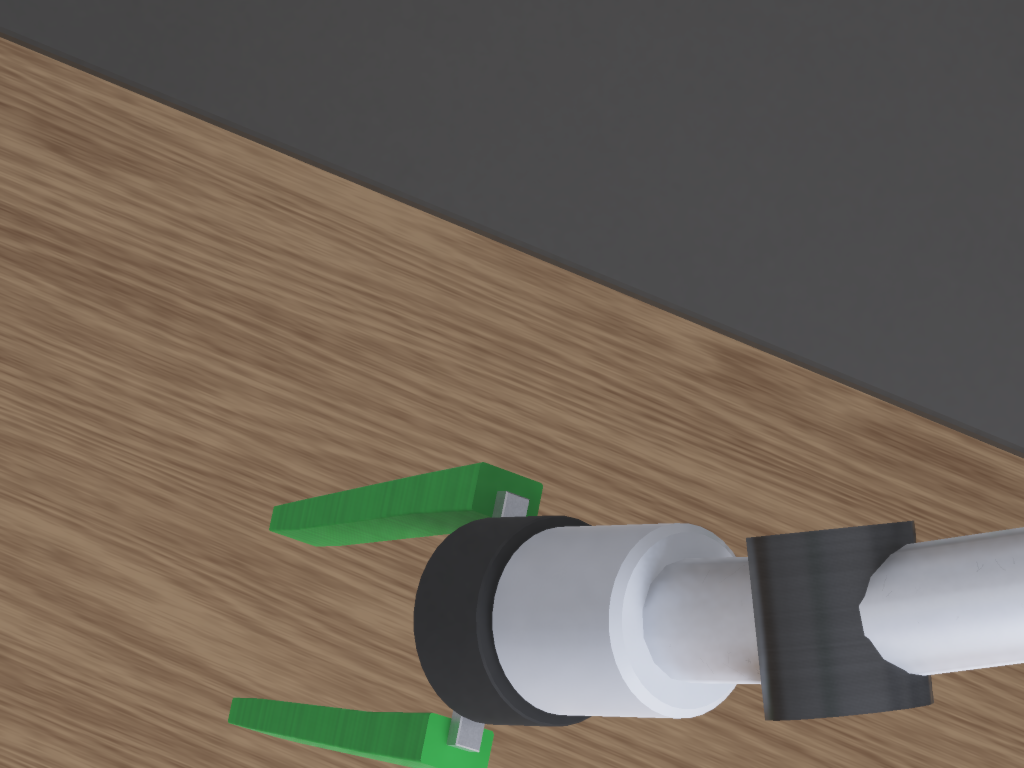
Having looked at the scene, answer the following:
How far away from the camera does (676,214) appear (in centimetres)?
155.2

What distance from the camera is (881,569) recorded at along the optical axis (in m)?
1.138

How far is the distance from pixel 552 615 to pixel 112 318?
1.229 metres

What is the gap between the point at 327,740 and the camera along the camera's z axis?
1324 millimetres

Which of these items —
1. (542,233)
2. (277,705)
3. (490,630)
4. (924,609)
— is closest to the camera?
(924,609)

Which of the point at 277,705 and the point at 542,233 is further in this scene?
the point at 542,233

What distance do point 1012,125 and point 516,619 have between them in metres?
0.424

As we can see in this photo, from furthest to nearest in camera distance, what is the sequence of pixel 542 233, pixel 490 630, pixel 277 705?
pixel 542 233 → pixel 277 705 → pixel 490 630

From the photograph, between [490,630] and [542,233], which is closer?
[490,630]

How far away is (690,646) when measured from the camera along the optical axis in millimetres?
1187

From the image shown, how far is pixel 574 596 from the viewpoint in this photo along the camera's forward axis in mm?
1212

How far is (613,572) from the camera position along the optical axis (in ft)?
3.946

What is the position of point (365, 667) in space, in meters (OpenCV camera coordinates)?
(-0.094, 0.182, 2.401)

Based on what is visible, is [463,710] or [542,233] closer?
[463,710]

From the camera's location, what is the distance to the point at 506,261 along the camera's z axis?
95.04 inches

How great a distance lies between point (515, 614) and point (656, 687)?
5.8 cm

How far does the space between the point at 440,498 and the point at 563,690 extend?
0.112m

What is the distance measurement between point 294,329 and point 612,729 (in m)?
0.328

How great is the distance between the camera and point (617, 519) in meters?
2.406

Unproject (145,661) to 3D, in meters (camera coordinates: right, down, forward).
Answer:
(-0.235, 0.178, 2.401)

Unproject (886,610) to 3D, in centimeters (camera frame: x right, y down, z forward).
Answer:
(11.3, 6.8, 113.1)

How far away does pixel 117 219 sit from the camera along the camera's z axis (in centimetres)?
241.5

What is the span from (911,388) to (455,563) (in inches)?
13.60
